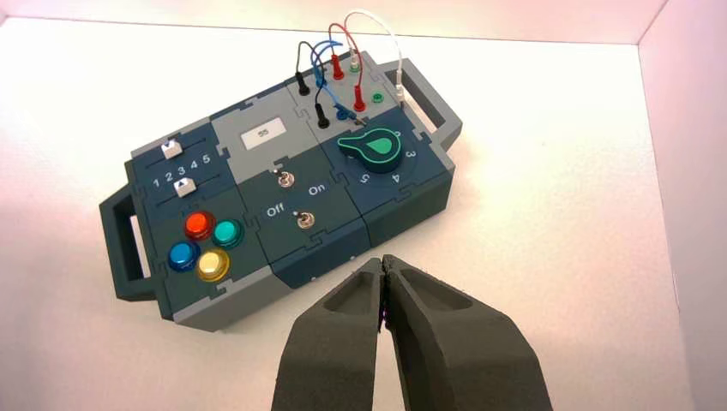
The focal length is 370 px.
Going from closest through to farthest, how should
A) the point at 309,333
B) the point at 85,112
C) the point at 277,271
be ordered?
1. the point at 309,333
2. the point at 277,271
3. the point at 85,112

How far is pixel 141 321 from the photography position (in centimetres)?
42.3

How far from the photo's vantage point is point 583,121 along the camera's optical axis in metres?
0.471

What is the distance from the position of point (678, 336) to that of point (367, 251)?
32.3 cm

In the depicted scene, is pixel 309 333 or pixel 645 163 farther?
pixel 645 163

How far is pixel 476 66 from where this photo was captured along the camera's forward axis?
1.736 ft

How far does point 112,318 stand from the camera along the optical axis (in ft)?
1.405

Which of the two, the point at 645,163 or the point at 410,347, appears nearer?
the point at 410,347

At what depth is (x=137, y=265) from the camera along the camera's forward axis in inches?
14.88

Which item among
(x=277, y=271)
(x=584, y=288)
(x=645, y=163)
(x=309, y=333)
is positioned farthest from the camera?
(x=645, y=163)

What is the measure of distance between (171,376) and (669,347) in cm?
51.1

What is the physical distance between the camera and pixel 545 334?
1.213 feet

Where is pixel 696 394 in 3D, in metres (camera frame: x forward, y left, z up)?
(0.334, -0.308, -0.176)

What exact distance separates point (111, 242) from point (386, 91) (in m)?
0.334

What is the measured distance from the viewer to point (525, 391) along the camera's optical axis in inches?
2.75

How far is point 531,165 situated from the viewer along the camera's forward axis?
45.1 centimetres

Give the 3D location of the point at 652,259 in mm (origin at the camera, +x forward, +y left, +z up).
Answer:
(389, -313, -61)

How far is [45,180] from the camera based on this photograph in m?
0.528

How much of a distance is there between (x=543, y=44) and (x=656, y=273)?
13.65 inches

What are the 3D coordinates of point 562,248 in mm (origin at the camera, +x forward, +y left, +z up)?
(404, -224, -51)

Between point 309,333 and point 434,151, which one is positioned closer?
point 309,333

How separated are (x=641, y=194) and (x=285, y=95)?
433mm

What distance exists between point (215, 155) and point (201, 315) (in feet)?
0.564
